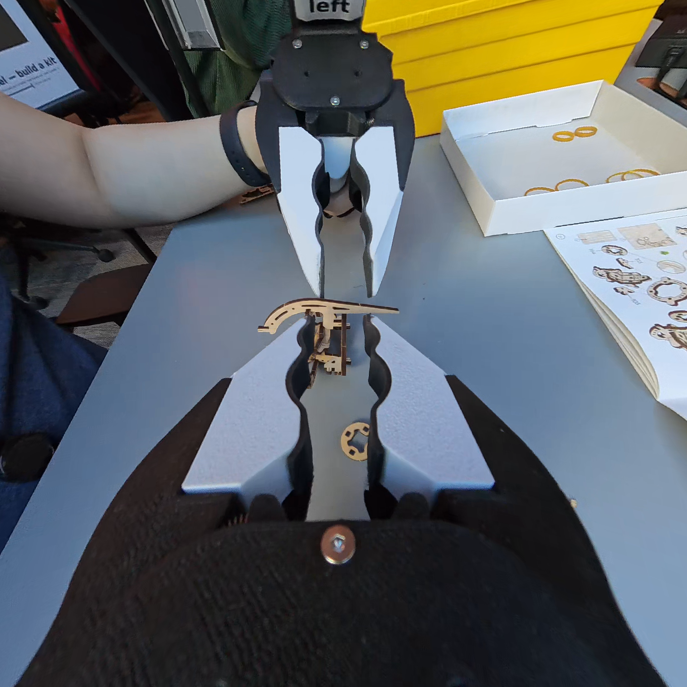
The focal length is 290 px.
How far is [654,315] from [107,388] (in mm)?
382

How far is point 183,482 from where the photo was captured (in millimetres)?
64

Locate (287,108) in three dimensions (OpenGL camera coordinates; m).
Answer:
(-0.034, 0.141, -0.173)

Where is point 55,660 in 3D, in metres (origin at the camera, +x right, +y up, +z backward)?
(-0.041, -0.045, -0.041)

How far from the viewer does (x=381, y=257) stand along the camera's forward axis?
0.17m

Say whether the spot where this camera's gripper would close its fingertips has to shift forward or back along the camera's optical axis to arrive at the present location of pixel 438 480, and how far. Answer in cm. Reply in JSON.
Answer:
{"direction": "back", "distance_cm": 8.9}

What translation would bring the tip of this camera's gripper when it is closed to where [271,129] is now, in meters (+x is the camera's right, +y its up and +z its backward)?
(-0.041, 0.114, -0.018)

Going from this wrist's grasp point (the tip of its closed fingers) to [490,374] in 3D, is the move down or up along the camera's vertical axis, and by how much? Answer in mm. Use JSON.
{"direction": "down", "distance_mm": 33}

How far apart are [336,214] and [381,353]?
196 millimetres

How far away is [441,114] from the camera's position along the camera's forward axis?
1.143 ft

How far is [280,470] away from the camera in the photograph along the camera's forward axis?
0.223ft

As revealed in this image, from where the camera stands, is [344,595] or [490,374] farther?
[490,374]

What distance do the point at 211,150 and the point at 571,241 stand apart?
1.064 feet

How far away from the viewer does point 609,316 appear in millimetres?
188

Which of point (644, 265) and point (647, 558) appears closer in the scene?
point (647, 558)

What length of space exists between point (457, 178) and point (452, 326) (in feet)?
0.63

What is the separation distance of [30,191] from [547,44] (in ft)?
1.76

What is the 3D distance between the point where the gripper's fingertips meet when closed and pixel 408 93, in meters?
0.33

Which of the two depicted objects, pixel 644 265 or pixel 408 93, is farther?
pixel 408 93

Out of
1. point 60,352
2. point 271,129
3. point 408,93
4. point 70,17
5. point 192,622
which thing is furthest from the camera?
point 70,17

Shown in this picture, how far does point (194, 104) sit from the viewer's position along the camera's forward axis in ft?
1.91

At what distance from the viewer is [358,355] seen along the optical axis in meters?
0.21

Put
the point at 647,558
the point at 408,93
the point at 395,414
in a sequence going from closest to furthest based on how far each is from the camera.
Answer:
the point at 395,414, the point at 647,558, the point at 408,93

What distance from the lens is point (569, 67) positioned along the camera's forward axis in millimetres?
318

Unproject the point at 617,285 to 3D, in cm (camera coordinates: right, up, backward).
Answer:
(19.0, 4.0, -19.9)

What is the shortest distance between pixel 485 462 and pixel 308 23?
0.25m

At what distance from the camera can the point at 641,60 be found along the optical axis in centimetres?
38.0
